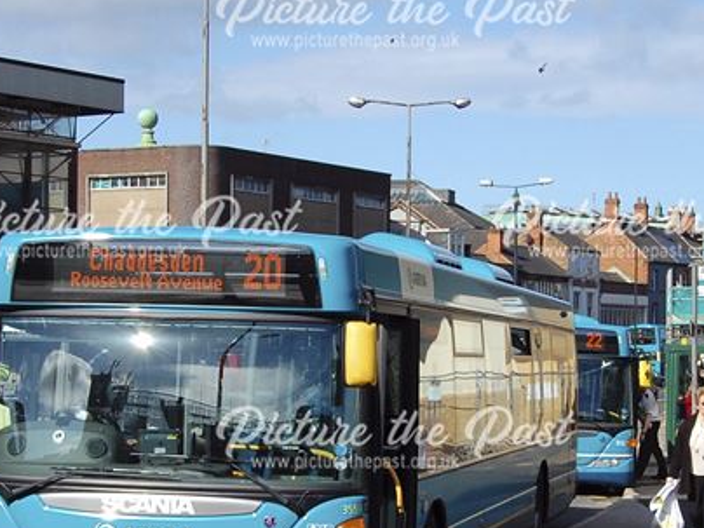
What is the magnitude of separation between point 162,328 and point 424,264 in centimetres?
269

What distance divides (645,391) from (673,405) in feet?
29.2

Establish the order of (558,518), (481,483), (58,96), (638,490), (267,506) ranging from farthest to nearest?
(58,96) → (638,490) → (558,518) → (481,483) → (267,506)

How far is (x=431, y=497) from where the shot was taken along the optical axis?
462 inches

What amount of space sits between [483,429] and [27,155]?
161 feet

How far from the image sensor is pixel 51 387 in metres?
10.0

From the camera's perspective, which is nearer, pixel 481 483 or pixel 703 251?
pixel 481 483

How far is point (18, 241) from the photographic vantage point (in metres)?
10.4

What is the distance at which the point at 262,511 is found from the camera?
9.68 metres

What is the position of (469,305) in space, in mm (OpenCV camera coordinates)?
(975, 346, 13597)

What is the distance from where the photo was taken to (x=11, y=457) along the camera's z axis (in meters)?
9.97

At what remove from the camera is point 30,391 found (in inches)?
395

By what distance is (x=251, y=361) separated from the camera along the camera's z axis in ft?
32.5

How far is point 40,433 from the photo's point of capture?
393 inches

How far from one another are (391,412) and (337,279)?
3.79 ft

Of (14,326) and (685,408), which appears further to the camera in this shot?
(685,408)

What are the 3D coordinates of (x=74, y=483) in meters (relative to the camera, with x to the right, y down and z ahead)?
(-1.64, 1.30, 9.80)

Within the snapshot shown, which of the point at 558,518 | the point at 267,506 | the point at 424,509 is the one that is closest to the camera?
the point at 267,506

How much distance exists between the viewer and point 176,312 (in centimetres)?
1004

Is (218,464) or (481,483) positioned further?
(481,483)

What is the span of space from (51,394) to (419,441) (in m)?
2.63

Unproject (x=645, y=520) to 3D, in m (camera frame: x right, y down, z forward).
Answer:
(3.58, 3.12, 19.99)

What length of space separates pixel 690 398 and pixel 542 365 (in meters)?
13.3
